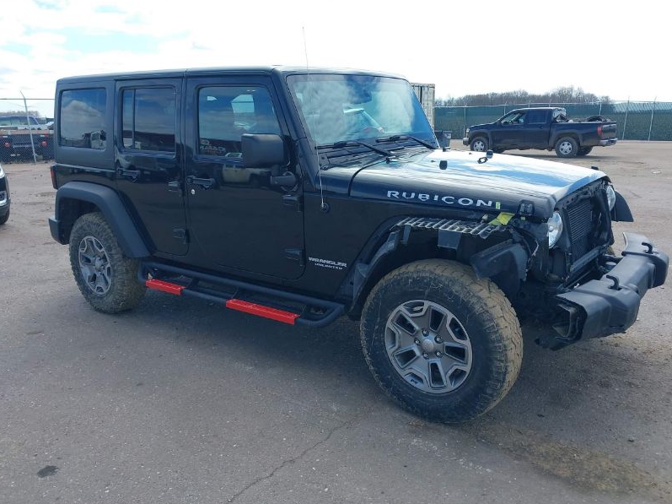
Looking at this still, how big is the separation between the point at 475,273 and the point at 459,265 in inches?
6.6

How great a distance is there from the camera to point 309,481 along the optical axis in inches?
116

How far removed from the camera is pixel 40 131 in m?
20.9

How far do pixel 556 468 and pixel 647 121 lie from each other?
1272 inches

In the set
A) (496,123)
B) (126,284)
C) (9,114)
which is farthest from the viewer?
(9,114)

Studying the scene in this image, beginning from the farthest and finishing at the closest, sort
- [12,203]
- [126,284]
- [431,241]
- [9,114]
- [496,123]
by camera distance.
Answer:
[9,114]
[496,123]
[12,203]
[126,284]
[431,241]

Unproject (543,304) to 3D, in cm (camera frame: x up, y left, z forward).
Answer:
(-31, -121, 334)

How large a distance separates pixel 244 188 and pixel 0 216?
699 cm

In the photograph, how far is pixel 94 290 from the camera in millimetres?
5371

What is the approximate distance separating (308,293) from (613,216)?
7.80 feet

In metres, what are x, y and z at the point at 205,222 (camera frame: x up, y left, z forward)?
(0.23, 1.00, 4.41)

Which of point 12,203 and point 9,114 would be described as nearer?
point 12,203

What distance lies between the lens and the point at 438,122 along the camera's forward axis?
3426 centimetres

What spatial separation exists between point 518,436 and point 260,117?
103 inches

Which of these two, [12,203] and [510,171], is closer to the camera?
[510,171]

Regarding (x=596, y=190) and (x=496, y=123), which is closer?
(x=596, y=190)

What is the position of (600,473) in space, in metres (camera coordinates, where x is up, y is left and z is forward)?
(-1.13, -1.36, 2.93)

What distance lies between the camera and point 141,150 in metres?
4.72

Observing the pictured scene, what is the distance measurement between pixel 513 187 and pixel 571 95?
42.1m

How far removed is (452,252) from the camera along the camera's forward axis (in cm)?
349

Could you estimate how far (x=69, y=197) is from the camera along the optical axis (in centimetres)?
533

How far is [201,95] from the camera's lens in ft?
14.0

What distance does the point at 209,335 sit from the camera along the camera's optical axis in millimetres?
4862
